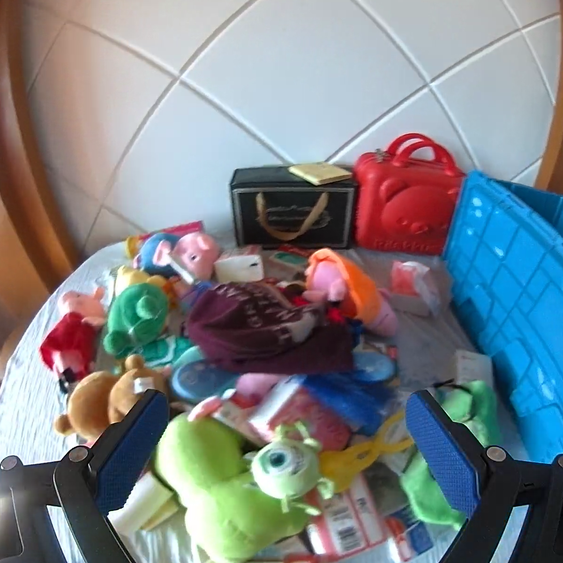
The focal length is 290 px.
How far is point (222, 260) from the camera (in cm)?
53.8
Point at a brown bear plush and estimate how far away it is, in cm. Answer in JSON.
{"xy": [106, 400], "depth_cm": 32.4}
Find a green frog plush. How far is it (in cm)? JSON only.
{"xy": [139, 316], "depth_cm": 42.3}
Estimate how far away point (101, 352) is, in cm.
47.6
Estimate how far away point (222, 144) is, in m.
0.612
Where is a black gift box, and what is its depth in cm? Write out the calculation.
Position in the image: (294, 208)
Opposite edges: (231, 207), (355, 207)
Apparent size = 355 - 231 = 124 px
True size ≈ 27.9 cm
Depth = focal length · true size / apparent size = 290 · 27.9 / 124 = 65.2 cm
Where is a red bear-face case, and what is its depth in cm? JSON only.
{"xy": [406, 203], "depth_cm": 56.5}
